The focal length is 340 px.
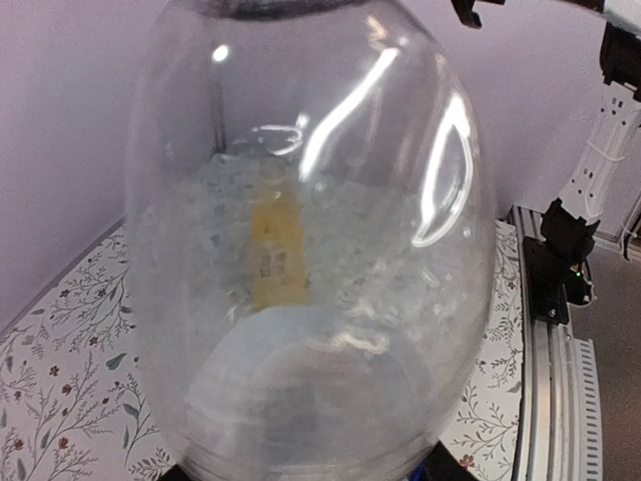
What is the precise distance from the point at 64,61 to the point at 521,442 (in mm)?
821

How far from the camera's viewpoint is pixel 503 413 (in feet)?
1.075

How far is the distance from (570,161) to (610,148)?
0.303m

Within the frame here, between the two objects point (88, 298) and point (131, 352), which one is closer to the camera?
point (131, 352)

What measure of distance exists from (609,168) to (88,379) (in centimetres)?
71.9

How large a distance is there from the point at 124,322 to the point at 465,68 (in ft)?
2.306

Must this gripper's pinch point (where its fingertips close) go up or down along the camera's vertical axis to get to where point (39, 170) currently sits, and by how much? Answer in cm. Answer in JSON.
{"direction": "up", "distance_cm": 15.5}

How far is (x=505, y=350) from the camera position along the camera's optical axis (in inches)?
15.58

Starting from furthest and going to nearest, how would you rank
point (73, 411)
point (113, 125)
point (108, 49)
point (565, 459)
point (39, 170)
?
point (113, 125)
point (108, 49)
point (39, 170)
point (73, 411)
point (565, 459)

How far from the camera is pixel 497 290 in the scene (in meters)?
0.479

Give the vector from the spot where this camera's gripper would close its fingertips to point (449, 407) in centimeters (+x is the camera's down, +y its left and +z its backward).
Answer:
(14.4, -15.1, -24.5)

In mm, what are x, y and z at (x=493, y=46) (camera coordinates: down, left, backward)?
(-341, -316, -494)

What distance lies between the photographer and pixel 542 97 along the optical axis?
1.692 ft

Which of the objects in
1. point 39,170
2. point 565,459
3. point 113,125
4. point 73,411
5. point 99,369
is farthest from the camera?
point 113,125

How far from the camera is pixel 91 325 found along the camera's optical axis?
0.407 m

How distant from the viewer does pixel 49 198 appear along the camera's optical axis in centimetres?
44.3

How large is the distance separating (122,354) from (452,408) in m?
0.412

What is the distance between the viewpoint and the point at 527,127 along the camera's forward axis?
562 millimetres

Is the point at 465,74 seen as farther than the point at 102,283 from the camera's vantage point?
Yes

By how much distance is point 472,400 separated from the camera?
34.5cm

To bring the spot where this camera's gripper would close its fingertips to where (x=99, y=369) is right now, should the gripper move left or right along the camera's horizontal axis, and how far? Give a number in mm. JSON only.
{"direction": "left", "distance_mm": 281}

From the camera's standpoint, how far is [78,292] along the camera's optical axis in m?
0.450

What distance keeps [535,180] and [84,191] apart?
889 millimetres

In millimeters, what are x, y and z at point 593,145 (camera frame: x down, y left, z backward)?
(-117, -357, -331)

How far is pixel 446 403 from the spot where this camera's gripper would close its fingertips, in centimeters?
32.1

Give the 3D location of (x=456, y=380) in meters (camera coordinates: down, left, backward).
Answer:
(0.173, -0.167, -0.364)
